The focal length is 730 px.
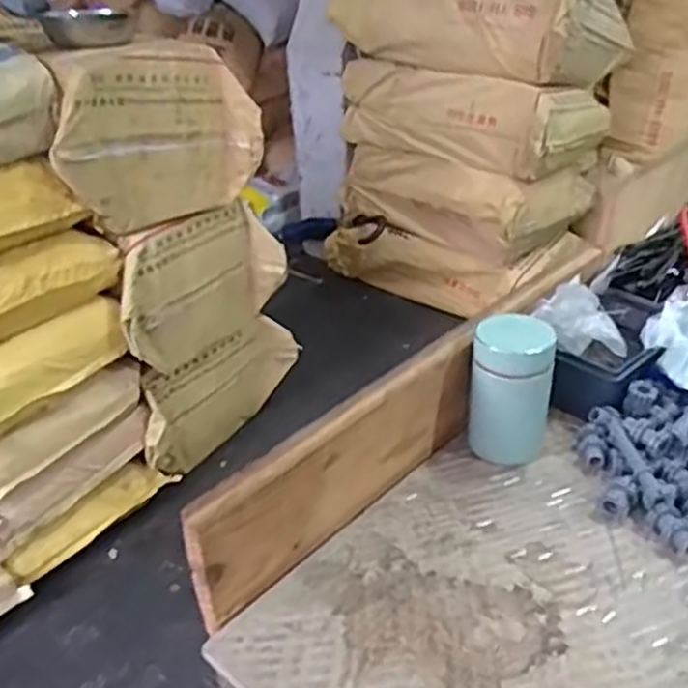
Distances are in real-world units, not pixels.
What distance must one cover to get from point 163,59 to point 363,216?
1080mm

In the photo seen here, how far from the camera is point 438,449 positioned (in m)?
0.639

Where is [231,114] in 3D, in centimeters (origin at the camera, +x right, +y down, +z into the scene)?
(-22.0, -44.9, 142.3)

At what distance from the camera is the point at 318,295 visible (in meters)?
2.494

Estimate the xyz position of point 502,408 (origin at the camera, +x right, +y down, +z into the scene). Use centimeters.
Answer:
(13.1, 5.3, 60.1)

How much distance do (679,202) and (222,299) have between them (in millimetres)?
985

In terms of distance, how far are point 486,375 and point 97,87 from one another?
94.5cm

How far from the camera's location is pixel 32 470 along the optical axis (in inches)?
54.24

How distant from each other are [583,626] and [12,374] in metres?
1.137

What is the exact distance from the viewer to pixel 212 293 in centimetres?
155.5

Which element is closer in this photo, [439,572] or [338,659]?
[338,659]

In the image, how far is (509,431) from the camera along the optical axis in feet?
2.002

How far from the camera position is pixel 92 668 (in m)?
1.309

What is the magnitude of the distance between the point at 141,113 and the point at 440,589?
109.0 cm

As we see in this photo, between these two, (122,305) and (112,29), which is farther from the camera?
(122,305)

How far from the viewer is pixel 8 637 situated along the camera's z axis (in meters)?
1.349

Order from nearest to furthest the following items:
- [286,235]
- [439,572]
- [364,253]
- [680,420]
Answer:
1. [439,572]
2. [680,420]
3. [364,253]
4. [286,235]

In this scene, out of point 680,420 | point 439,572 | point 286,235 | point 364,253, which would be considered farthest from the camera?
point 286,235

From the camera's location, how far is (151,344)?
4.890ft

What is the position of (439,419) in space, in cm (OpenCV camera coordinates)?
(8.2, 6.5, 62.5)

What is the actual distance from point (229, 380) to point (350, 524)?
121.0 cm

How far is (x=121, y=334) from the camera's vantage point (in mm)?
1451
